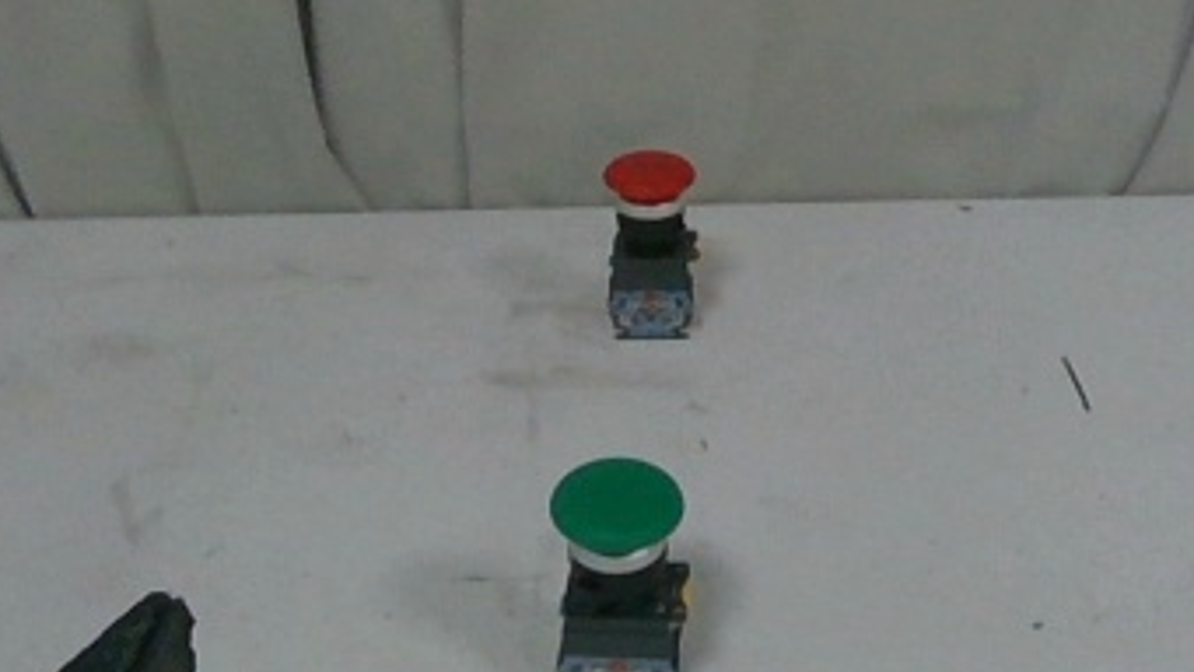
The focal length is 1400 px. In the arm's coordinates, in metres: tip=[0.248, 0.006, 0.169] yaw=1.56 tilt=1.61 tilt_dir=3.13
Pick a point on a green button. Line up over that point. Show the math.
Green button: at (618, 505)
Going straight down, the gripper lands: below the picture
Gap right in the picture ~ -0.007 m
Gap up in the picture ~ 0.244 m
Picture right, in the arm's axes = (cos(yaw), sin(yaw)) = (cos(1.56), sin(1.56)) = (0.011, 1.000)
Picture up, in the arm's axes = (-sin(yaw), cos(yaw)) = (-1.000, 0.011)
Move = gap right * picture right + gap up * picture up = -0.007 * (0.011, 1.000) + 0.244 * (-1.000, 0.011) = (-0.244, -0.004) m
Target = tip + move = (0.248, 0.006) + (-0.244, -0.004) = (0.004, 0.002) m
Length of the move = sqrt((-0.244)**2 + (-0.004)**2) = 0.244 m
Lined up already (within 0.02 m)? 0.244 >= 0.02, so no
